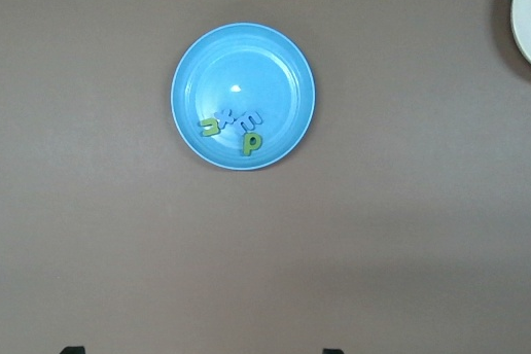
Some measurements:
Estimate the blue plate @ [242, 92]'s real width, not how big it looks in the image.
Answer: 198 millimetres.
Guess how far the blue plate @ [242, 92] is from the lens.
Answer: 570 millimetres.
